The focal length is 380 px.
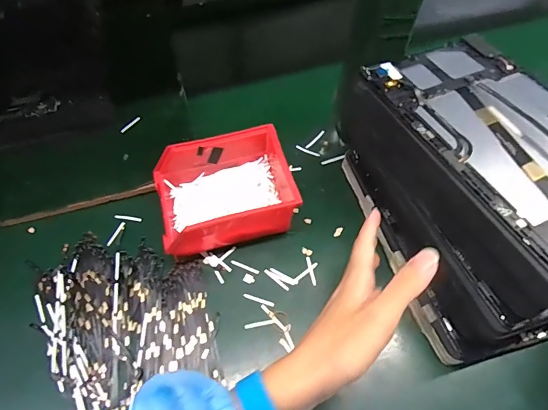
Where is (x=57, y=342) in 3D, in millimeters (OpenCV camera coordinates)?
(-212, 135, 363)

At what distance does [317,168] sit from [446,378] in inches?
10.13

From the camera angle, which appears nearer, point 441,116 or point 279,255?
point 441,116

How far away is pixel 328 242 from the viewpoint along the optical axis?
422mm

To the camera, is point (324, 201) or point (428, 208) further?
point (324, 201)

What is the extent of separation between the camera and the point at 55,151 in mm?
469

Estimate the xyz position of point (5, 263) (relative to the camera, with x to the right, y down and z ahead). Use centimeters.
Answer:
(-33.3, 7.3, 45.6)

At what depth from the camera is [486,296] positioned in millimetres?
305

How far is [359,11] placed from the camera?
0.368 metres

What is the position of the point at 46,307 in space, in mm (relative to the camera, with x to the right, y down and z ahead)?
(-235, 106, 383)

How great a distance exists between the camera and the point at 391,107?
33.9 centimetres

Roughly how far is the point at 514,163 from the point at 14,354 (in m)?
0.647

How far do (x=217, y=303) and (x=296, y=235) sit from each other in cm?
11.3

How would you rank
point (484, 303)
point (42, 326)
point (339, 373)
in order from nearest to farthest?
point (339, 373), point (484, 303), point (42, 326)

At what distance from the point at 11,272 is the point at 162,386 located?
35.3 centimetres

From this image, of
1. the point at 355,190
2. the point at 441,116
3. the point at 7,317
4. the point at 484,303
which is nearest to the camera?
the point at 484,303

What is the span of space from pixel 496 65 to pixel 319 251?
0.250m

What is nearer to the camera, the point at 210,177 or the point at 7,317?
the point at 210,177

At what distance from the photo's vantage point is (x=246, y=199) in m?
0.420

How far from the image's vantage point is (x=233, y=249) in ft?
1.362

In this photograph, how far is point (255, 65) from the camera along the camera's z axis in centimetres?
69.0

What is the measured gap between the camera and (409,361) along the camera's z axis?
0.363 m

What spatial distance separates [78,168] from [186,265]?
0.209 m
